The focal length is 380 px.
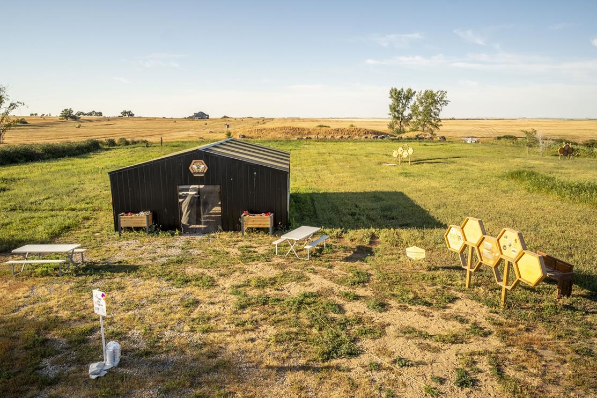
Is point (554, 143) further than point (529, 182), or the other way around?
point (554, 143)

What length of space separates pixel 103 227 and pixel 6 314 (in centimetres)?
833

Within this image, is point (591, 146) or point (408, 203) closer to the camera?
point (408, 203)

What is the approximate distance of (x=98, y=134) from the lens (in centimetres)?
7886

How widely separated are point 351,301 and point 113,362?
580cm

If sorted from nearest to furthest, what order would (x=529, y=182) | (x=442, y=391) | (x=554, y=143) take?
(x=442, y=391)
(x=529, y=182)
(x=554, y=143)

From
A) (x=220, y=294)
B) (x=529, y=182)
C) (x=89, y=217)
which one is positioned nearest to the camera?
(x=220, y=294)

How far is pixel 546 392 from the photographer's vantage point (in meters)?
6.60

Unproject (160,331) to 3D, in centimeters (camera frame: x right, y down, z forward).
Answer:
(-314, 301, 853)

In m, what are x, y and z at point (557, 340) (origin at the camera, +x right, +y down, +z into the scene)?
(5.66, 3.10, 8.25)

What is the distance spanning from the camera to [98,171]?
33804 millimetres

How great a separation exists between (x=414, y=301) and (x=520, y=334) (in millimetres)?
2495

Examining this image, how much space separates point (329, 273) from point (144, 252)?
6981 mm

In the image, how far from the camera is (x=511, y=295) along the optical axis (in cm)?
1044

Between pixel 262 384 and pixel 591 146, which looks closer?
pixel 262 384

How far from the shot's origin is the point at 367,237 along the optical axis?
15668 millimetres

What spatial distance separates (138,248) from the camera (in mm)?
14500

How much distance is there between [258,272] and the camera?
1211 cm

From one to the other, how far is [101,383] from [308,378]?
371 cm

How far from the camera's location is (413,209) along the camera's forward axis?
20334mm

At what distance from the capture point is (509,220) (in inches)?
709

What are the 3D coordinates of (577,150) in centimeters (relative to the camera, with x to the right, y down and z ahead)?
(3420, -587, 4631)

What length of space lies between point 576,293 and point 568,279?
0.81 meters
